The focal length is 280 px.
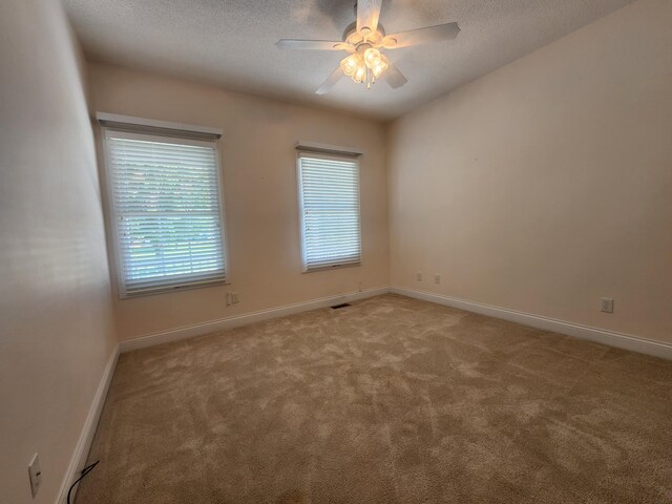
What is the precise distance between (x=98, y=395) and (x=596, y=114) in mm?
4256

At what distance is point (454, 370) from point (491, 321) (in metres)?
1.25

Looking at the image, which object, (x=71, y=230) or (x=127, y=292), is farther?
(x=127, y=292)

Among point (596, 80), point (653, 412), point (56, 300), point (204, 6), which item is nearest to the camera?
point (56, 300)

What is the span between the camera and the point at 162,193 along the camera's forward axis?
2.77 meters

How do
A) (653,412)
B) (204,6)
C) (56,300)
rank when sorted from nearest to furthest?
(56,300), (653,412), (204,6)

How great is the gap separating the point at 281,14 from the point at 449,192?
2565 millimetres

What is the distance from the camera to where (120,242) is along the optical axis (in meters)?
2.60

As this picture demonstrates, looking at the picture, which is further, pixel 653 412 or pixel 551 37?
pixel 551 37

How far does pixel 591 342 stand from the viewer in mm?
2443

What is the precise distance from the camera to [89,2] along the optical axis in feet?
6.23

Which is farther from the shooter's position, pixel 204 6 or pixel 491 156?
pixel 491 156

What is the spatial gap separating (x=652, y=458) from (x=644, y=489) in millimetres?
236

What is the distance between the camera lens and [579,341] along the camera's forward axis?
8.13ft

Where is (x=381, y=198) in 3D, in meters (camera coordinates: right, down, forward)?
(0.72, -0.83, 4.41)

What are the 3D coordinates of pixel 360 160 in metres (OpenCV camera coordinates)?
(0.36, -1.35, 4.12)

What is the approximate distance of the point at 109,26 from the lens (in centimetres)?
212

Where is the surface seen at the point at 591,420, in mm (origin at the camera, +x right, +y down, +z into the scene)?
(1385, 913, 1526)

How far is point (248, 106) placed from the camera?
127 inches

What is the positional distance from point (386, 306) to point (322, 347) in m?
1.45

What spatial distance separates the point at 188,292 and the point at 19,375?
2083 mm

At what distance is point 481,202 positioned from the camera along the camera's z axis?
127 inches

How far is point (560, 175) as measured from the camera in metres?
2.59
